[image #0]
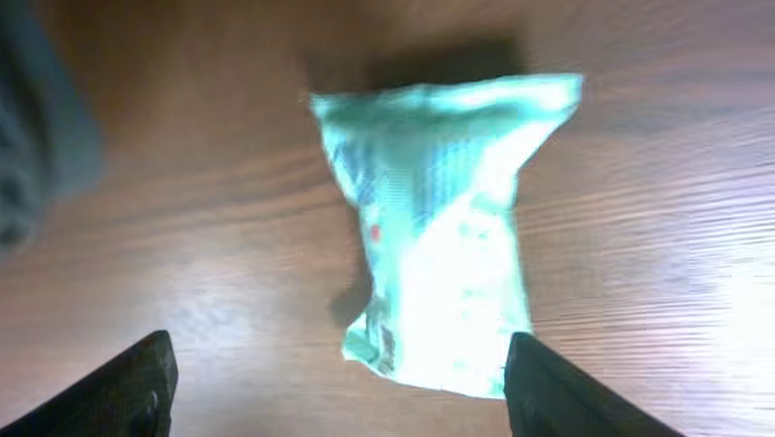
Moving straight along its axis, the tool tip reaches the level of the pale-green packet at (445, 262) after 46 millimetres.
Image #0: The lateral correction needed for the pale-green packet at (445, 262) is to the right.
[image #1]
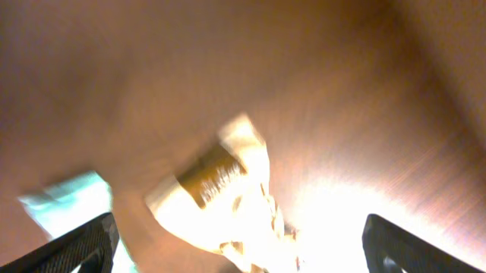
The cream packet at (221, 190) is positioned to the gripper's left.
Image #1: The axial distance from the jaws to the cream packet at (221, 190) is 153 millimetres.
